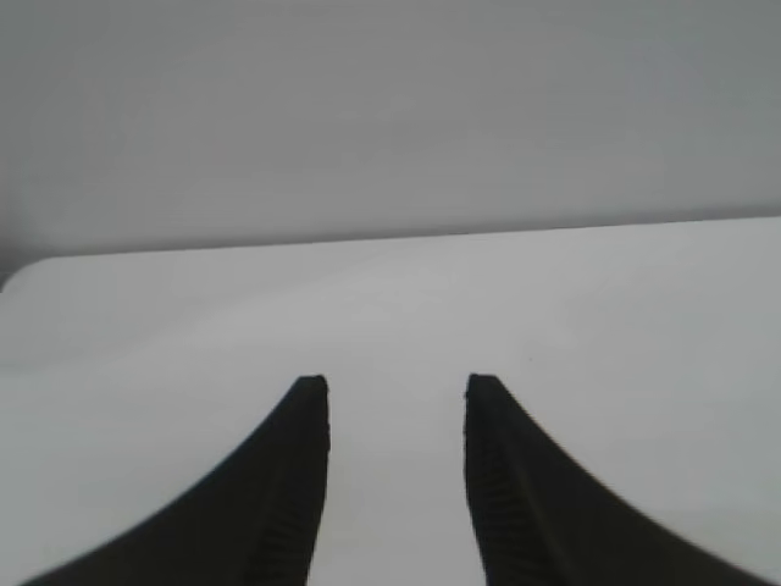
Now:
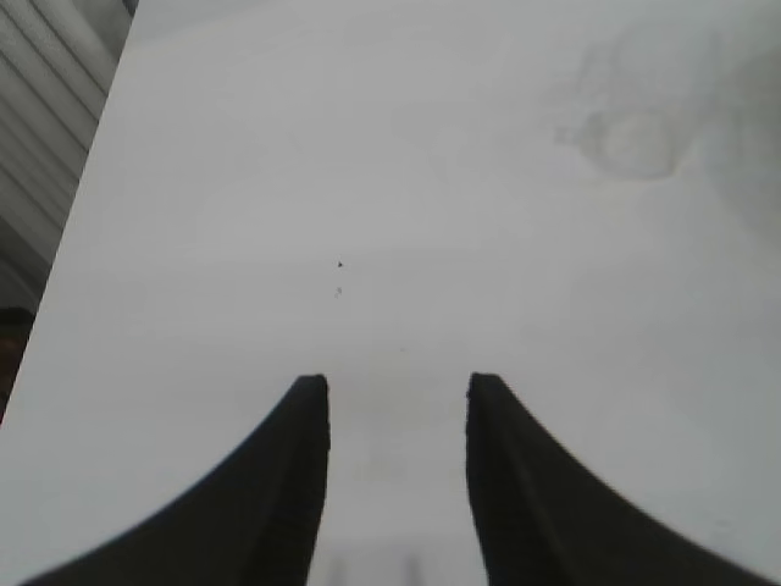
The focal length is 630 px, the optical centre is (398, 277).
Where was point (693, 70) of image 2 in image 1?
out of view
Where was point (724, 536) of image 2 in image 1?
out of view
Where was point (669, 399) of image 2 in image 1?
out of view
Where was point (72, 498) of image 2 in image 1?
out of view
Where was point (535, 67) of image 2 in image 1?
hidden
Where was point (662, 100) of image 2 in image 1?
out of view
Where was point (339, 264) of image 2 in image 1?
out of view
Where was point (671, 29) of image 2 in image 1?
out of view
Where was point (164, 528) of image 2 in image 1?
on the gripper
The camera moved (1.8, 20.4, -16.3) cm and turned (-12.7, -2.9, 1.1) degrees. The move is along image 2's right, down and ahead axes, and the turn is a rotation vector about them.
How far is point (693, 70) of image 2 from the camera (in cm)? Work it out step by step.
In image 1: out of view, so can't triangulate
Depth by eye ≈ 46.4 cm
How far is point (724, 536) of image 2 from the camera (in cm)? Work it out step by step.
In image 1: out of view, so can't triangulate
Depth by eye ≈ 30.4 cm
